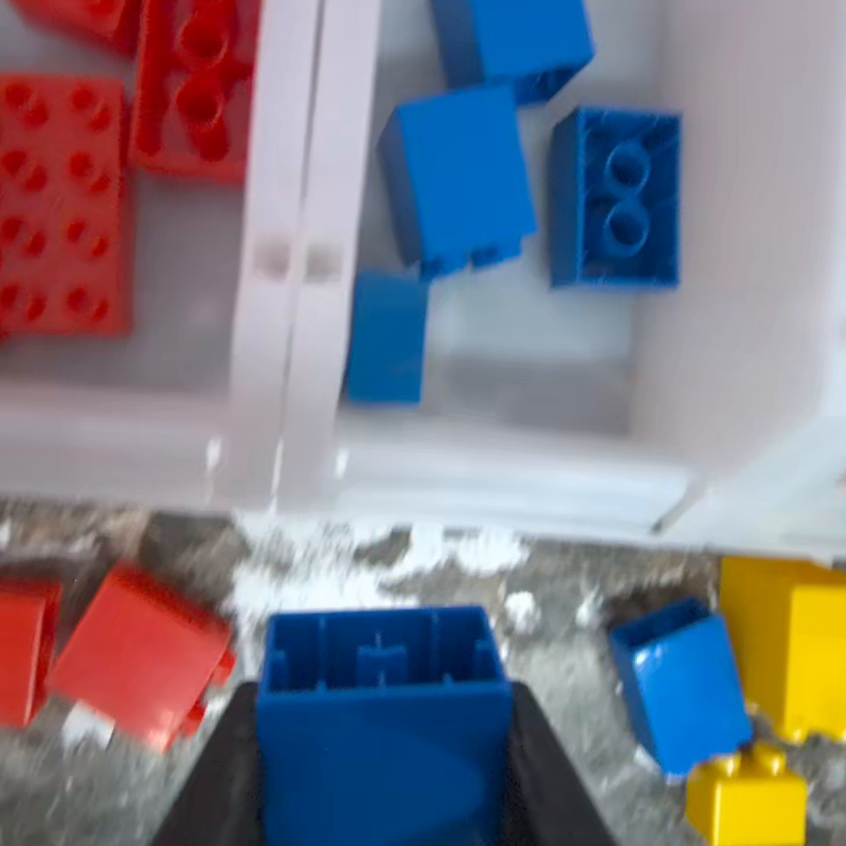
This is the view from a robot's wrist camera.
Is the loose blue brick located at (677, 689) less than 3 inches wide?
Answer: Yes.
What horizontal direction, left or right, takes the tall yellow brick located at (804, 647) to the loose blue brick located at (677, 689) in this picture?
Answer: Left.
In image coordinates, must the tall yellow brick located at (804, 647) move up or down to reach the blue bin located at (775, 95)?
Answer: Up.
